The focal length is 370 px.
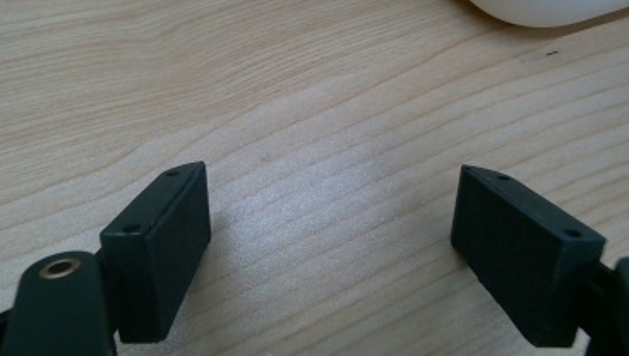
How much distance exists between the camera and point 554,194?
4.57 inches

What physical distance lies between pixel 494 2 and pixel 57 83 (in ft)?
0.531

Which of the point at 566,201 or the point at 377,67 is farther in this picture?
the point at 377,67

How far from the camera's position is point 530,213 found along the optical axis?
70 millimetres

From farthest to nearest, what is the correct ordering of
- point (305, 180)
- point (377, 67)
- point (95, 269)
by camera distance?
point (377, 67) > point (305, 180) > point (95, 269)

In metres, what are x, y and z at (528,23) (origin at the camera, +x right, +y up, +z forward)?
(0.079, 0.058, 0.139)

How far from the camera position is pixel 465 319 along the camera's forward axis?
0.097 metres

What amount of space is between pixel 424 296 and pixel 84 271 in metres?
0.079

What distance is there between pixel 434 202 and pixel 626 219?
2.19 inches

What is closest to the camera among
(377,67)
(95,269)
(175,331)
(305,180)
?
(95,269)

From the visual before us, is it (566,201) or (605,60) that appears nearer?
(566,201)

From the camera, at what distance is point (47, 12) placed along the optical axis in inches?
5.55

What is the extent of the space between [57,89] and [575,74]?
0.187 metres

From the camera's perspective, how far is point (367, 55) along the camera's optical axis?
139 mm

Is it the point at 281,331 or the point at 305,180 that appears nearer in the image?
the point at 281,331

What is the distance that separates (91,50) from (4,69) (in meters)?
0.031

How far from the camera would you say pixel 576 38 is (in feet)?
0.491

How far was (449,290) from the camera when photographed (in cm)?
10.1

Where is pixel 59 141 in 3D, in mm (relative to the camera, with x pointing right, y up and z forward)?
(-82, 12, 114)

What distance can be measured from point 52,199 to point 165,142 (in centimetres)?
3.6

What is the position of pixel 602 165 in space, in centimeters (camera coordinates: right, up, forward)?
(9.1, 0.4, 12.2)

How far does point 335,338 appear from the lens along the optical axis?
0.093 m

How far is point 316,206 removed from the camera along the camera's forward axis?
0.110m
